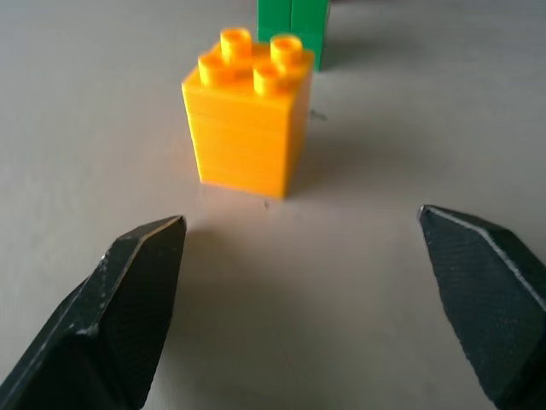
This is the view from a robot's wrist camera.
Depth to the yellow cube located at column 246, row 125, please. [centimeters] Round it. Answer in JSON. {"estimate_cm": 10}
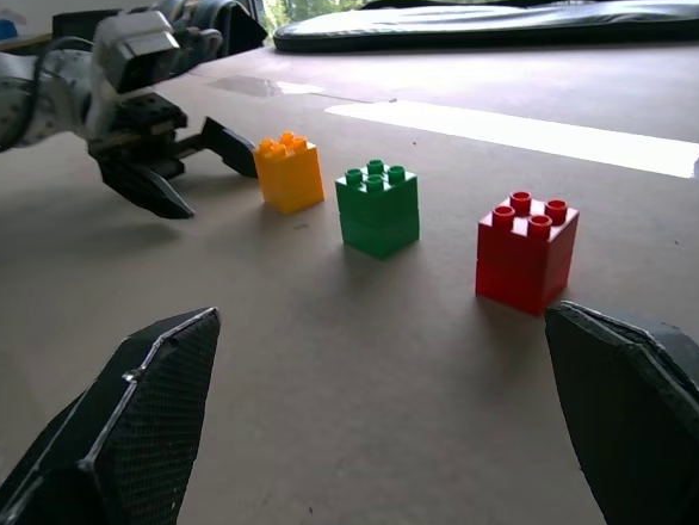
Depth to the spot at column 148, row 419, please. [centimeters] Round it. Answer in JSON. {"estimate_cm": 7}
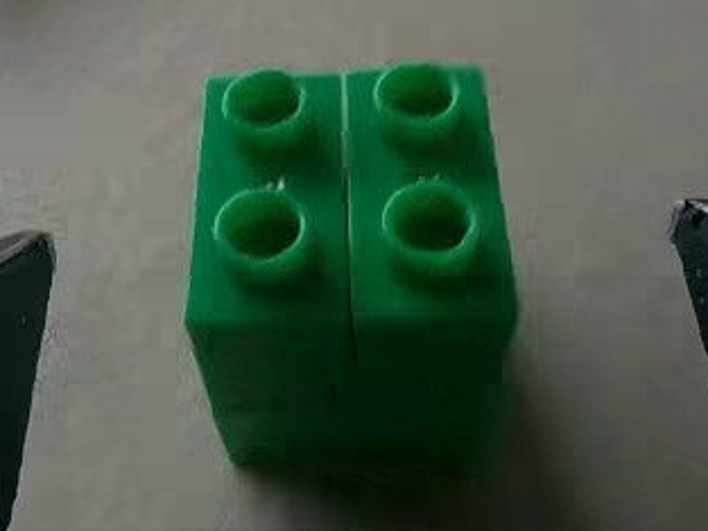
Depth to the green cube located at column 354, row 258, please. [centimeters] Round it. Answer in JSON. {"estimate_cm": 9}
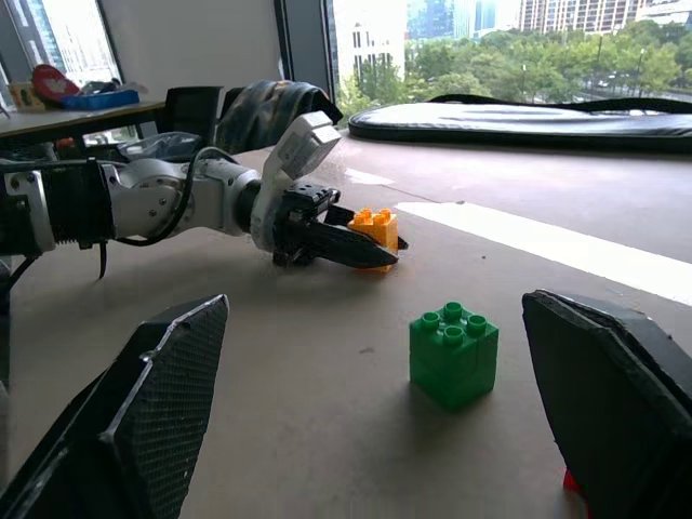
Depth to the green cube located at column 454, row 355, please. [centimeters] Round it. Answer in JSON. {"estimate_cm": 19}
